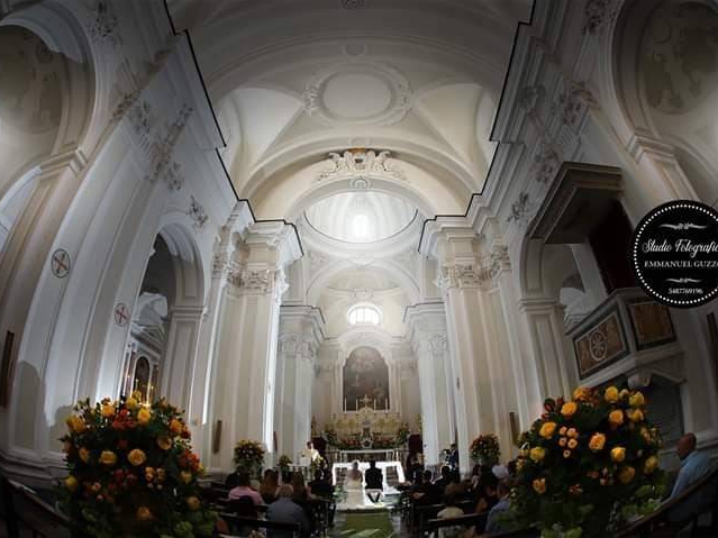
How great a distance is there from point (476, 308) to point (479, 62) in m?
5.60

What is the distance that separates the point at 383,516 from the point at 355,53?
9.99 metres

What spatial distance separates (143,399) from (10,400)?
25.0 ft

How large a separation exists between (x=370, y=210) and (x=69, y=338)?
15.6 metres

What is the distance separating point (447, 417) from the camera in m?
16.2

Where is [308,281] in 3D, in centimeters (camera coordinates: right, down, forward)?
(-194, 47, 1922)

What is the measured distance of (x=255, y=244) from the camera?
12.9 m

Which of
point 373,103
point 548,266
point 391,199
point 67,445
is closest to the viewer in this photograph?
point 67,445

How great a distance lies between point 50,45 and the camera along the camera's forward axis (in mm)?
5862

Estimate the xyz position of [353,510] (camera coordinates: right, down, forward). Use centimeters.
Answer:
(-13, 570, 1186)

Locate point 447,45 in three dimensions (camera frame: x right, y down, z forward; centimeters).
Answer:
(172, -432, 973)

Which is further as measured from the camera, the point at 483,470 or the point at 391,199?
the point at 391,199

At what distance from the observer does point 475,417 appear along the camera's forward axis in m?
11.2

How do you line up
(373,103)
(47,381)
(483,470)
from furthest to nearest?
(373,103) > (483,470) > (47,381)

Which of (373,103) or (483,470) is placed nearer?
(483,470)

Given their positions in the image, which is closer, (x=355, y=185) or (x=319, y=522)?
(x=319, y=522)

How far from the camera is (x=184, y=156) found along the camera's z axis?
8.92 meters

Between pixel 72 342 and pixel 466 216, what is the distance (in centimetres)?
958

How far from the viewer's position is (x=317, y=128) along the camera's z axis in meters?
13.0

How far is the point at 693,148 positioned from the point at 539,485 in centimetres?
467

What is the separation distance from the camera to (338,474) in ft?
56.2

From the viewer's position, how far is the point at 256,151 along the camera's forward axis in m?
12.7

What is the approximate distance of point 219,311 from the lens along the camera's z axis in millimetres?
11156
